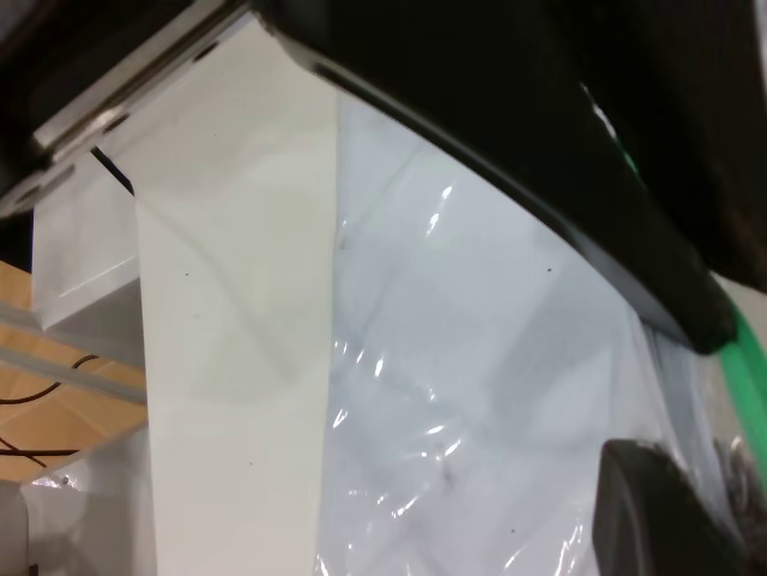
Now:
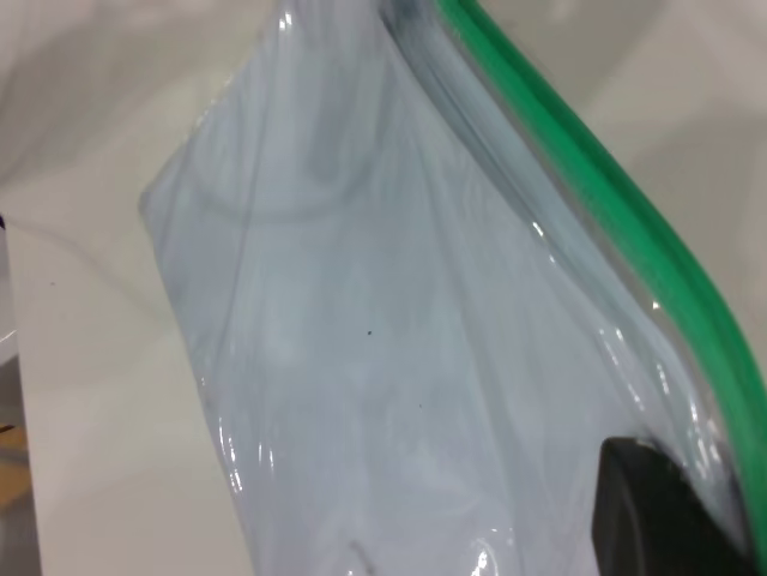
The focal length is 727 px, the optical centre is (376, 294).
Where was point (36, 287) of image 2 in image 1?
[169, 274]
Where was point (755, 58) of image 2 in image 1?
out of view
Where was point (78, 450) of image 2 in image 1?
[207, 474]
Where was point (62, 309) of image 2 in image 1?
[198, 306]
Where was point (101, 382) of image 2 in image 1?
[237, 402]
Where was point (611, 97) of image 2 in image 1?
out of view
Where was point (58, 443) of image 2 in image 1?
[184, 459]
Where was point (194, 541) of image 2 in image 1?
out of view
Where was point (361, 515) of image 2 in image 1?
out of view
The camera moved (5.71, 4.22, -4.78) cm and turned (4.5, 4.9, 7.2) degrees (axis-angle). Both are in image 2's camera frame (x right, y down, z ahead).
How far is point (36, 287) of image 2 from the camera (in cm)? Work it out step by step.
Match in image 1: (169, 274)
Lens distortion: small
Without the rotation = (169, 274) rotated by (-4.5, -4.9, -7.2) degrees = (102, 362)
Disparity in y = 362 − 287 = 75 px
Pixels from centre = 362 − 294 = 68 px
Depth = (focal length × move down − pixels from centre × move ahead) ÷ disparity = (727 × 4.22 − 68 × (-4.78)) ÷ 75 = (3067.94 − (-325.04)) ÷ 75 = 3392.98 ÷ 75 = 45.2 cm
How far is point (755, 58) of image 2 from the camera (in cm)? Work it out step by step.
Match in image 1: out of view, so can't triangulate
Depth ≈ 24.2 cm
